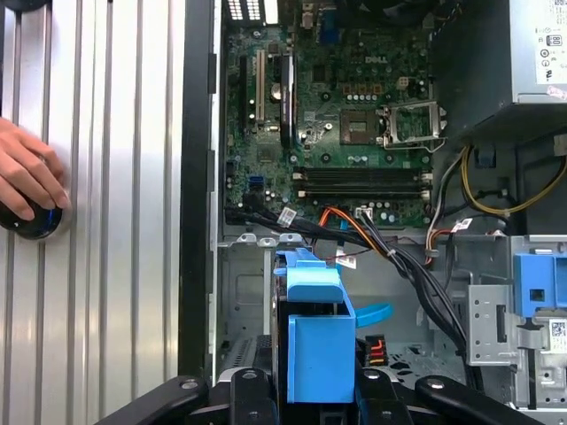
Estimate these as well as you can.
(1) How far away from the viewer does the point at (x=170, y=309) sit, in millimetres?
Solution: 430
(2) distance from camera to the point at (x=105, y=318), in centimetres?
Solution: 43.2
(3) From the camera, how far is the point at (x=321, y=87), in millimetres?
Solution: 423
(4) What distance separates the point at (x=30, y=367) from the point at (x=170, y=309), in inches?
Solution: 7.4
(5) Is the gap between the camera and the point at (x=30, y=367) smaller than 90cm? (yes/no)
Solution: yes
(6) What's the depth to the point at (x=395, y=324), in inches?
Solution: 16.7
